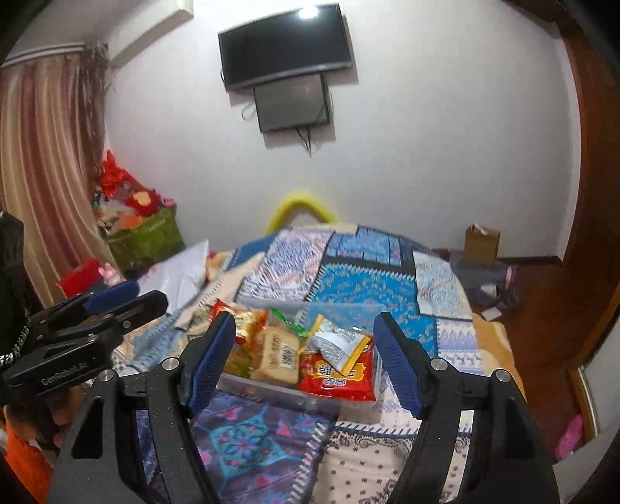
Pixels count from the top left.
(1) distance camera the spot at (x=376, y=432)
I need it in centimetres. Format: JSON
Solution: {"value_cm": 23.7}
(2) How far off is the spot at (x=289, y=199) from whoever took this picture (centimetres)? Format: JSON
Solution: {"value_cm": 141.8}
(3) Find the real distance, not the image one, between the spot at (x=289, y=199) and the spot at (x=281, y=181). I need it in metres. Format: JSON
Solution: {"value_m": 0.116}
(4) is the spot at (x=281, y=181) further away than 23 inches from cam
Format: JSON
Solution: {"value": true}
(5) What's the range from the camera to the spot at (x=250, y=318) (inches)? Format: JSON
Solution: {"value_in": 14.0}
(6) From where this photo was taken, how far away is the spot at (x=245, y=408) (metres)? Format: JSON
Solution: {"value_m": 0.299}
